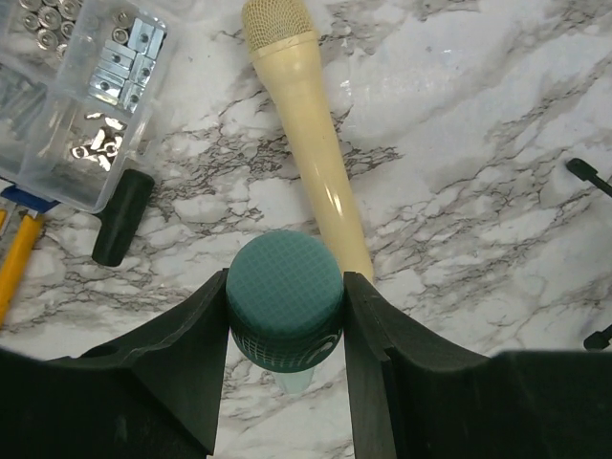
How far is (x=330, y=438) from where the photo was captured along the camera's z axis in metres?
0.38

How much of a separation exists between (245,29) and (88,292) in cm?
23.2

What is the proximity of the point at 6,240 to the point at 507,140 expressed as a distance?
396 millimetres

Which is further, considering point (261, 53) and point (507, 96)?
point (507, 96)

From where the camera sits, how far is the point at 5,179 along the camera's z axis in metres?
0.24

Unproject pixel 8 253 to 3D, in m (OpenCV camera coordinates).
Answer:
(-0.217, 0.014, 0.267)

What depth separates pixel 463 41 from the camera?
28.5 centimetres

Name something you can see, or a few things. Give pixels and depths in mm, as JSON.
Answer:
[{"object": "black cylinder", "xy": [122, 218], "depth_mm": 266}]

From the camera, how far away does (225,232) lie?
0.30 metres

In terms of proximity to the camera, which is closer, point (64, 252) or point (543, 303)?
point (64, 252)

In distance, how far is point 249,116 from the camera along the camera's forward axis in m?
0.28

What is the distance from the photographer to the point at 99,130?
260mm

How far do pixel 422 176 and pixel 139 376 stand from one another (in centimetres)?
29.0

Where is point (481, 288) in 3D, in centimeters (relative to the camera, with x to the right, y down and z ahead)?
(16.4, 5.1, 35.4)

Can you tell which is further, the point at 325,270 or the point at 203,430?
the point at 325,270

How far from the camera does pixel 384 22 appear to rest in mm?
273

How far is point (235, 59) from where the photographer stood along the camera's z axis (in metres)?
0.27

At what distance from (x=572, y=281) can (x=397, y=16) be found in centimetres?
30.1
